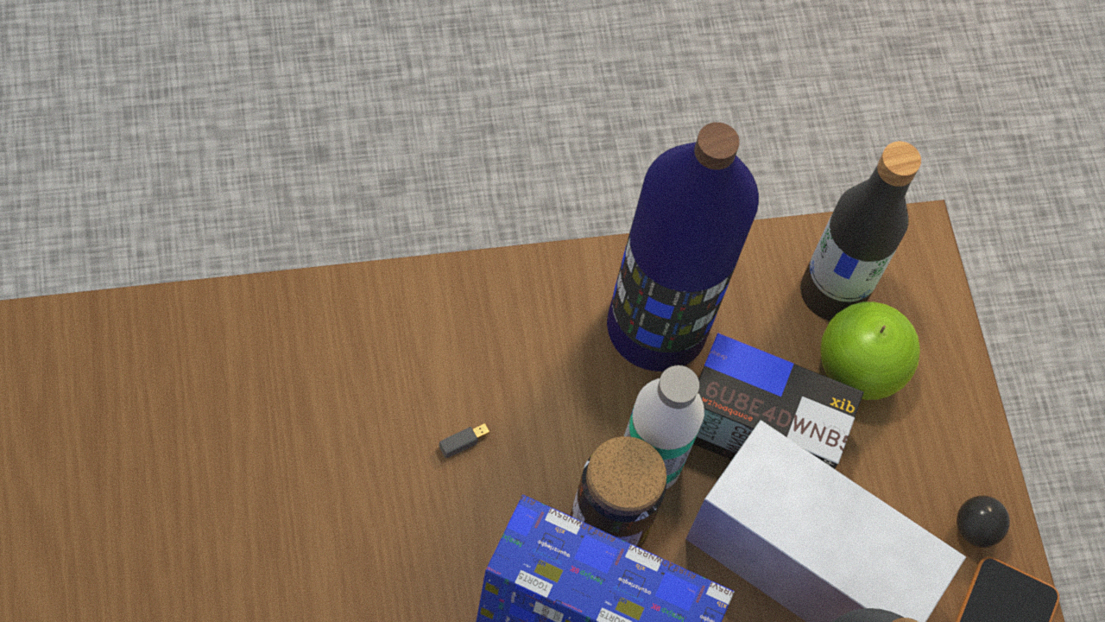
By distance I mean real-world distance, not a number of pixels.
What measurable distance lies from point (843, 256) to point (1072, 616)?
846 millimetres

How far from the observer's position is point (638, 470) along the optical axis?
140.4 centimetres

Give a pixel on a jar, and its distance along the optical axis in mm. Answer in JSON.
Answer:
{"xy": [621, 489], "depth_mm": 1396}

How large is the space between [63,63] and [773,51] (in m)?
0.924

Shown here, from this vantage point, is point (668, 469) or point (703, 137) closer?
point (703, 137)

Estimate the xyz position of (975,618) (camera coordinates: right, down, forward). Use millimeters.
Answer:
(342, 248, 1497)

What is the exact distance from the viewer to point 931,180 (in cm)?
239.8

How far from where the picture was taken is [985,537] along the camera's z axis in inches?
59.11

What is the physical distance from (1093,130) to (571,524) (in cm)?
140.6

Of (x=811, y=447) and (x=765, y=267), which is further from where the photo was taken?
(x=765, y=267)

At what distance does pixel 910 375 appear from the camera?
5.053ft

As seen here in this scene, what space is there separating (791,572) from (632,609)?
0.663ft

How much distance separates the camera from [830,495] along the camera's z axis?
143.5 centimetres

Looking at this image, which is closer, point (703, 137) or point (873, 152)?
point (703, 137)

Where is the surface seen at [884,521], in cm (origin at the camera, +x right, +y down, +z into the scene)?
(25.6, 16.2, 143.0)

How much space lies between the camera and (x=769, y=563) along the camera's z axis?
144.5cm

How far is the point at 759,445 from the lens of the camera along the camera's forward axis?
4.751ft

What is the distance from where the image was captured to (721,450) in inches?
60.51

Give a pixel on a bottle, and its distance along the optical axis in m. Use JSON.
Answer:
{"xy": [682, 250], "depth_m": 1.376}
